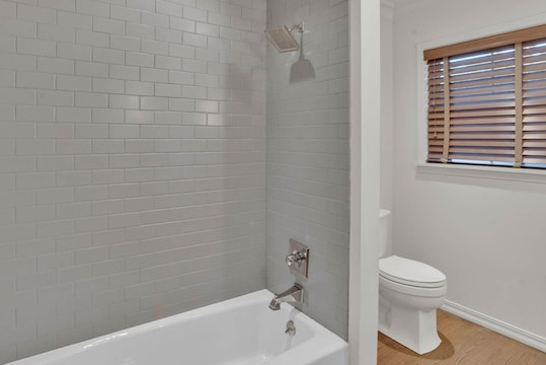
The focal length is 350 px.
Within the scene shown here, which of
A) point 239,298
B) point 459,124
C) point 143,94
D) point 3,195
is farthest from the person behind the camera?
point 459,124

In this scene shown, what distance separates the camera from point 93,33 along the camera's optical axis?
170 cm

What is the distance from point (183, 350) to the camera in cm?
189

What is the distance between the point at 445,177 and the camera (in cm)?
290

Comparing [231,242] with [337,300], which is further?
[231,242]

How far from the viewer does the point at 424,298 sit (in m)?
2.31

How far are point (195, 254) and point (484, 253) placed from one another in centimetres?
216

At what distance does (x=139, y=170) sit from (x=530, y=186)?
99.4 inches

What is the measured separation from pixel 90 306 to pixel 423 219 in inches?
102

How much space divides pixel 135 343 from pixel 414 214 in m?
2.44

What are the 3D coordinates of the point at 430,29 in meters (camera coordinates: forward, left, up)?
(2.96, -1.33, 1.29)

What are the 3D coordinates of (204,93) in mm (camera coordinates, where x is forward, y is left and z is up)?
(1997, 384, 496)

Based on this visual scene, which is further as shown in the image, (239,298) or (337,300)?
(239,298)

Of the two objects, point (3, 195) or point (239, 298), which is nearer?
point (3, 195)

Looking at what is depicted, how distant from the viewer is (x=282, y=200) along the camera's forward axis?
2.12 metres

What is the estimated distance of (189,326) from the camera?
75.8 inches

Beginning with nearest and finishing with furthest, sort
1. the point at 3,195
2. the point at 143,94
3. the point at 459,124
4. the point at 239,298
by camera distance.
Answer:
the point at 3,195
the point at 143,94
the point at 239,298
the point at 459,124

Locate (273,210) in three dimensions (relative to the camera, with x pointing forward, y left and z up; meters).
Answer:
(2.21, 0.00, -0.17)

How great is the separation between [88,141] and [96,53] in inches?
16.5

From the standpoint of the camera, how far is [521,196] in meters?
2.43

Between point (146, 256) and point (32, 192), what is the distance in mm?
596

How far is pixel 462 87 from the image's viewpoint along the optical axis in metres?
2.81

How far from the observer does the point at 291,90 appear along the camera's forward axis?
2010mm
